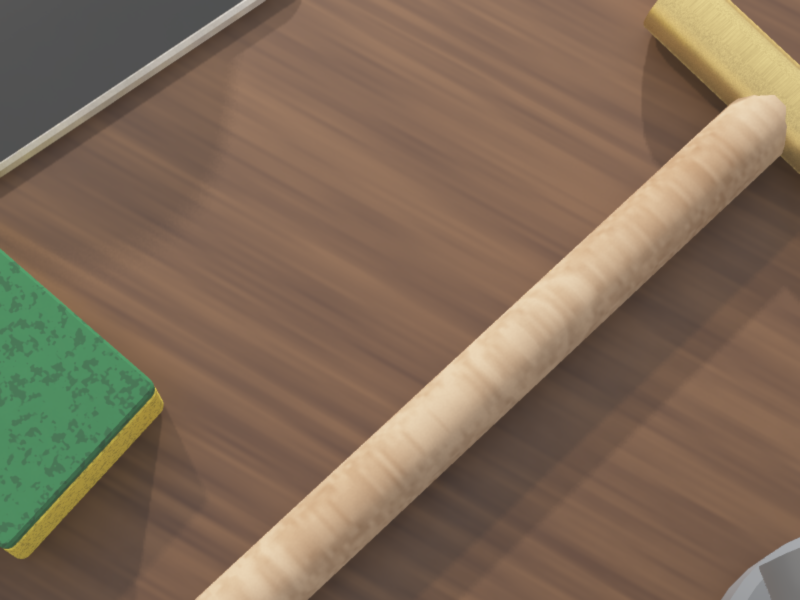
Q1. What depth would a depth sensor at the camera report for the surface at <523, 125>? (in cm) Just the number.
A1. 65.5

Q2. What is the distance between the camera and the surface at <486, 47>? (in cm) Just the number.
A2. 66.2

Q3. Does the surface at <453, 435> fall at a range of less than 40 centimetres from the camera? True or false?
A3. false

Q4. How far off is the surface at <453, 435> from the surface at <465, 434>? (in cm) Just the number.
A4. 0.5

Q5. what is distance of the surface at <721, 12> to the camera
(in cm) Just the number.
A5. 63.8

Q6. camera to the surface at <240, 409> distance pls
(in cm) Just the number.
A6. 62.6

